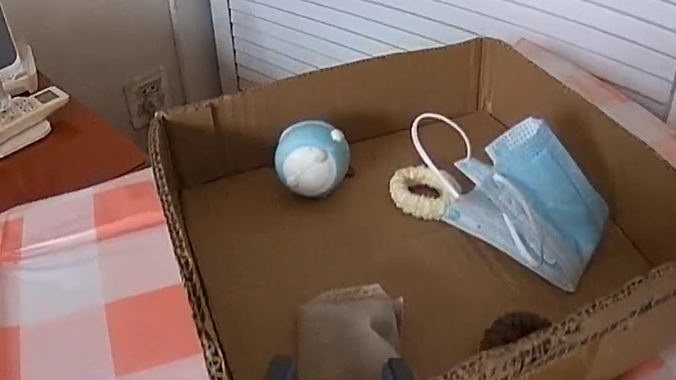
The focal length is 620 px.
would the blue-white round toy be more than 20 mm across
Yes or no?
Yes.
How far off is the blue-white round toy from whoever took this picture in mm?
Somewhere near 357 mm.
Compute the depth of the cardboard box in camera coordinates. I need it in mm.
Looks like 352 mm.
